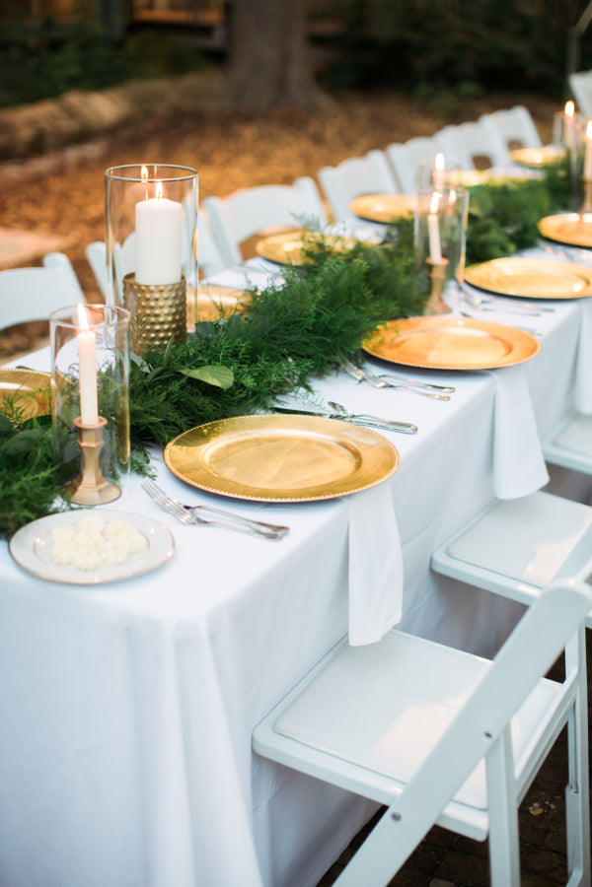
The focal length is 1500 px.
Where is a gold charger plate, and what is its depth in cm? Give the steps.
Pixel: (280, 457)
Opposite edges: (164, 455), (399, 459)
Size in pixels = √((399 − 164)² + (459 − 455)²) = 235 px
Physical size ≈ 32.1 cm
Distance = focal length × physical size ÷ size in pixels = 1500 × 32.1 ÷ 235 = 204.9 cm
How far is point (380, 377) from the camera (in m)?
2.40
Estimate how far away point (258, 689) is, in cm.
192.0
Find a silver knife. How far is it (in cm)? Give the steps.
Pixel: (357, 420)
Opposite edges: (272, 407), (416, 429)
Size in pixels = √((416 − 272)² + (429 − 407)²) = 146 px
Physical size ≈ 21.5 cm
Distance = focal length × physical size ÷ size in pixels = 1500 × 21.5 ÷ 146 = 220.9 cm
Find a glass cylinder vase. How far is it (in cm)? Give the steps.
Pixel: (91, 399)
Opposite edges: (89, 305), (93, 504)
Size in pixels = √((93 − 89)² + (504 − 305)²) = 199 px
Physical size ≈ 25.2 cm
Distance = focal length × physical size ÷ size in pixels = 1500 × 25.2 ÷ 199 = 189.9 cm
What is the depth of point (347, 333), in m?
2.42
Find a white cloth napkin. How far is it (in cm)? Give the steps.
Pixel: (373, 566)
Opposite edges: (373, 643), (377, 485)
Size in pixels = √((377 − 373)² + (643 − 485)²) = 158 px
Physical size ≈ 21.5 cm
Distance = focal length × physical size ÷ size in pixels = 1500 × 21.5 ÷ 158 = 204.1 cm
